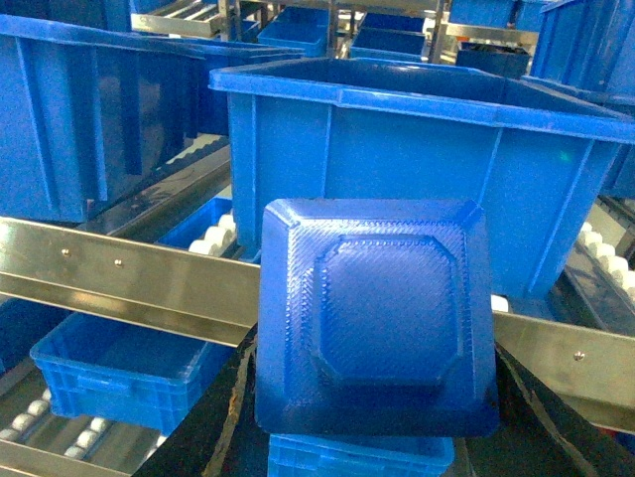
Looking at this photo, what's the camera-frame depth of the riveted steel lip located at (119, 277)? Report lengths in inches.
14.5 inches
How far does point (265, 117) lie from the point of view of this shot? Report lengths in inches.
13.3 inches
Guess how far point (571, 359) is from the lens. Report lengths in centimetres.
32.0 centimetres
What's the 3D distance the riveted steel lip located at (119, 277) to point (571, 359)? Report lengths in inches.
15.5 inches
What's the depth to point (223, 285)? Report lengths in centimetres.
35.2 centimetres
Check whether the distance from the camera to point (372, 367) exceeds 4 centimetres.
Yes
